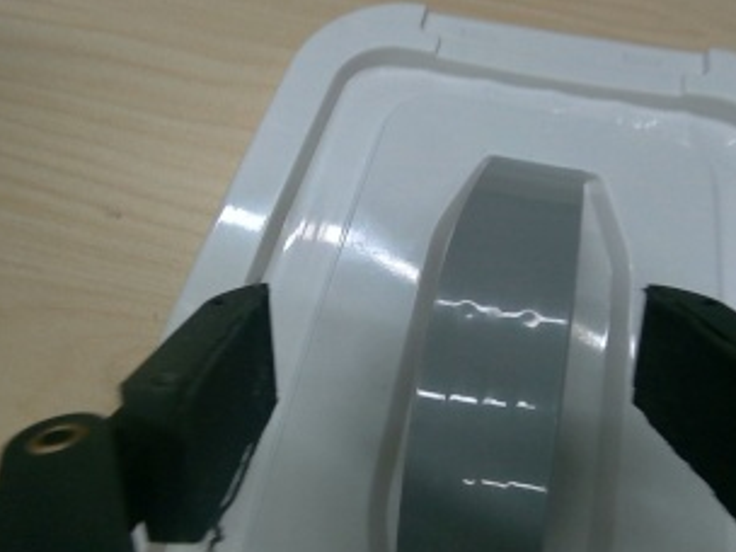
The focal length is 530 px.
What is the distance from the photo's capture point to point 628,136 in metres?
0.160

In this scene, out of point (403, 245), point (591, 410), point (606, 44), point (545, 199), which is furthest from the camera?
point (606, 44)

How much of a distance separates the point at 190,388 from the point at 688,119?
0.170 meters

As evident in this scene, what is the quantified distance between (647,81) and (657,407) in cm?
12.4

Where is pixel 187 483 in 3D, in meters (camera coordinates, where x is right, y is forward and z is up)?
(-0.022, 0.066, -0.025)

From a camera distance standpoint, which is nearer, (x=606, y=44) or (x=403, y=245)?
(x=403, y=245)

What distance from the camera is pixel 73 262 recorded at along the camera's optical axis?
161 mm

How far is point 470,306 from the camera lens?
0.306 ft

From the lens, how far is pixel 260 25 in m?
0.199

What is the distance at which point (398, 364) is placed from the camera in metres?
0.137

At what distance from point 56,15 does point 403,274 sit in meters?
0.172

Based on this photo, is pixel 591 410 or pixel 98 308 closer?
pixel 591 410

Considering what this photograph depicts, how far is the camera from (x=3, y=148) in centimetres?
18.2

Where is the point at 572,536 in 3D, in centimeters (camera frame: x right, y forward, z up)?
(4.8, 11.7, -6.0)

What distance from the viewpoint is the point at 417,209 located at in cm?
15.4

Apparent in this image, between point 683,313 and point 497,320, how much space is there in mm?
30

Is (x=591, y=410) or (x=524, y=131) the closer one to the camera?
(x=591, y=410)

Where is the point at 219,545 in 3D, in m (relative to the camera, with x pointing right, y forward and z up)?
(-0.034, 0.124, -0.063)

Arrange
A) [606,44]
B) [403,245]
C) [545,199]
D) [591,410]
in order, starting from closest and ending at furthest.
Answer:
[545,199]
[591,410]
[403,245]
[606,44]

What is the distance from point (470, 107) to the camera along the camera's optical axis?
6.65 inches

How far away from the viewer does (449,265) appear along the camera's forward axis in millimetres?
99

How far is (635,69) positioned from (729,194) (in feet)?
0.170

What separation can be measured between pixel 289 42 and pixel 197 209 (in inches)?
2.92
